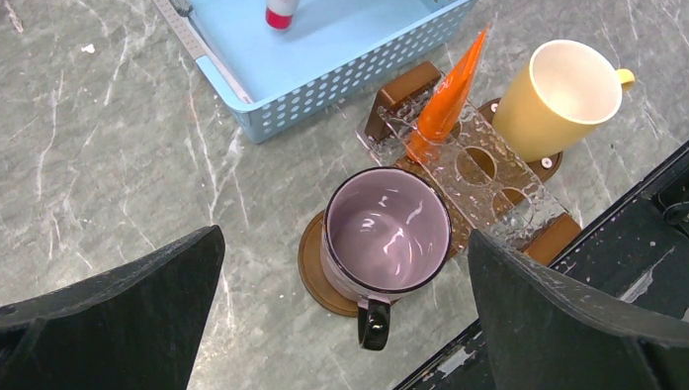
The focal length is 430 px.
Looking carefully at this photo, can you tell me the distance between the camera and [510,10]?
1.738 feet

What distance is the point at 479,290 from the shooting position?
5.21 inches

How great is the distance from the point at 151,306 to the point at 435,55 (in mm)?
455

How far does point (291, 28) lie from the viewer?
47.3 centimetres

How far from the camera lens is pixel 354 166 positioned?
427mm

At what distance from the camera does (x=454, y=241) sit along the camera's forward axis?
37.2cm

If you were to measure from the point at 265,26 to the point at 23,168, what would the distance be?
26.9 cm

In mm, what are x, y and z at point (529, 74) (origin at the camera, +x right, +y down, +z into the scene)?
(148, -96, 332)

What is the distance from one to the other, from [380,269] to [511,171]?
0.137 metres

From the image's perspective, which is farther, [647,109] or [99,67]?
[647,109]

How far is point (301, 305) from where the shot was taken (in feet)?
1.231

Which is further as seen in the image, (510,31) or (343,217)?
(510,31)

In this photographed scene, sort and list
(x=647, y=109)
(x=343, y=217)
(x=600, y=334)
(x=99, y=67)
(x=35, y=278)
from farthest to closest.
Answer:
(x=647, y=109) > (x=99, y=67) > (x=35, y=278) > (x=343, y=217) > (x=600, y=334)

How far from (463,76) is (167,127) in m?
0.283

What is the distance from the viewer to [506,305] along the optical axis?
109 millimetres

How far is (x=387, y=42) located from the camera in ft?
1.257

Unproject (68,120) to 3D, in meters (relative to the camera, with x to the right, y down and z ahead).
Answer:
(-0.258, -0.070, 0.406)

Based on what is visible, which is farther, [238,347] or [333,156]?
[333,156]

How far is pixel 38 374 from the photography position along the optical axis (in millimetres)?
67

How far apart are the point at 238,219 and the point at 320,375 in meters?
0.154

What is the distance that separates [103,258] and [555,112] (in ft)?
1.275

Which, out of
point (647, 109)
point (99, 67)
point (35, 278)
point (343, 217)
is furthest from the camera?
point (647, 109)

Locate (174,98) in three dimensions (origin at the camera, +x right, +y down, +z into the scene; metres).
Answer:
(-0.169, -0.096, 0.428)
